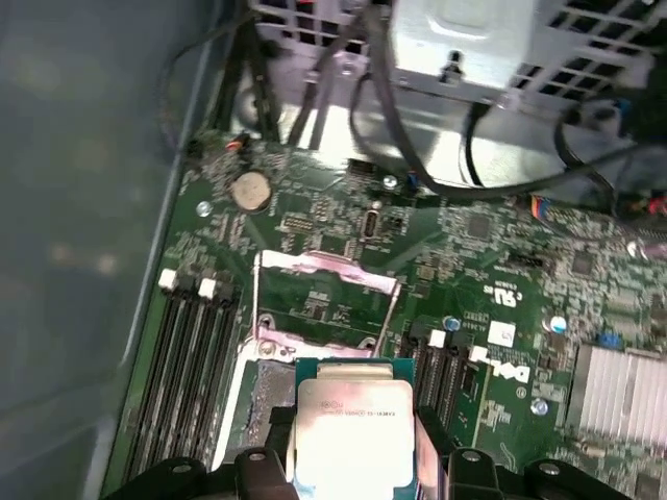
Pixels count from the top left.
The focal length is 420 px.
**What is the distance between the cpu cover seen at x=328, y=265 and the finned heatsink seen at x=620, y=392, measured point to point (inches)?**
Just about 6 inches.

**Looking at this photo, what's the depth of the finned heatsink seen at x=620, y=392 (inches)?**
Depth: 8 inches.

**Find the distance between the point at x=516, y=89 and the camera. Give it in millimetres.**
About 233 millimetres from the camera.

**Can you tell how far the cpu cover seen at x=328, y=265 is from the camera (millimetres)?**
219 millimetres from the camera.

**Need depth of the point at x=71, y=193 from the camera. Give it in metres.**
Roughly 0.14 metres from the viewpoint.

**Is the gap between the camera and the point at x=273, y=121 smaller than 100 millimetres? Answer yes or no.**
No

